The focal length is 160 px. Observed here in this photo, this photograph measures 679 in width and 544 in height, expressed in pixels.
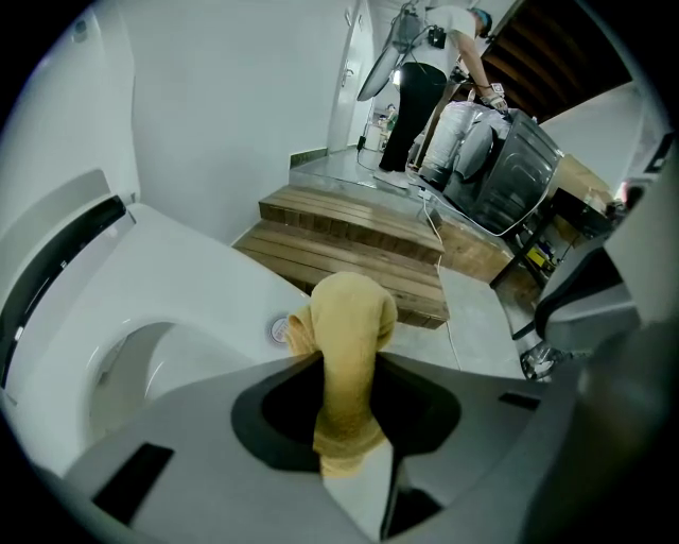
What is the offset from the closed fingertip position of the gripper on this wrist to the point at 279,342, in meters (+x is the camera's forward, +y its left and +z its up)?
(0.000, 0.053, 0.002)

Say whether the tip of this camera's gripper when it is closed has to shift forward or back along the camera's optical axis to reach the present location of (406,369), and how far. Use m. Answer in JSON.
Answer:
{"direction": "back", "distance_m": 0.044}

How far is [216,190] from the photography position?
46.3cm

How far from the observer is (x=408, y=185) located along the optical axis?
106.3cm

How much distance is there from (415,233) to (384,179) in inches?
21.28

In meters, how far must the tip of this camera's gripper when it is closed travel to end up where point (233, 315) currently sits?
0.098

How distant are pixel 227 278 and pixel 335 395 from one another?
0.130 metres

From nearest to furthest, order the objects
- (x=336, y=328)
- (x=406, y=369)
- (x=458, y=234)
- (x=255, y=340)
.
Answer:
(x=406, y=369), (x=336, y=328), (x=255, y=340), (x=458, y=234)

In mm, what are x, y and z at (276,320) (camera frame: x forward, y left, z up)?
(118, 49, -36)

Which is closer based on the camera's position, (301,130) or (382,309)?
(382,309)

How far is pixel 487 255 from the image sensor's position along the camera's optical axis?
0.837 meters

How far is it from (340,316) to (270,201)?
0.880 metres

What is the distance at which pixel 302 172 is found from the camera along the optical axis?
3.080 feet

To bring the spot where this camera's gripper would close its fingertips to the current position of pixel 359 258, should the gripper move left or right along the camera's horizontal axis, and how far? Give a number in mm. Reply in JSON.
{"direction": "right", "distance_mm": 82}

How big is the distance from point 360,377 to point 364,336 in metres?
0.023

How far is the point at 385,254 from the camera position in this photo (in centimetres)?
78.0

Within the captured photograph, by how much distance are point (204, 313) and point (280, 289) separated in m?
0.075

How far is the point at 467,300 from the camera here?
0.807 m

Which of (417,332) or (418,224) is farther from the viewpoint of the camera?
(418,224)

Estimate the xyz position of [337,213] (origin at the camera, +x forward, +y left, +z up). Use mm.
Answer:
(791, 7, 313)

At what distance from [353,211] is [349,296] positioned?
813 mm

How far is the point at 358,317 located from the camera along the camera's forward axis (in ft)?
0.296

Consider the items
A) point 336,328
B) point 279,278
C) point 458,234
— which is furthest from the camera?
point 458,234

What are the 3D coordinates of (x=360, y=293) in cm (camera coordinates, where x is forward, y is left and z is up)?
(9.9, -1.3, -1.2)

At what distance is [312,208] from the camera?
78.3 centimetres

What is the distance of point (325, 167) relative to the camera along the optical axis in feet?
3.612

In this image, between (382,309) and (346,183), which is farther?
(346,183)
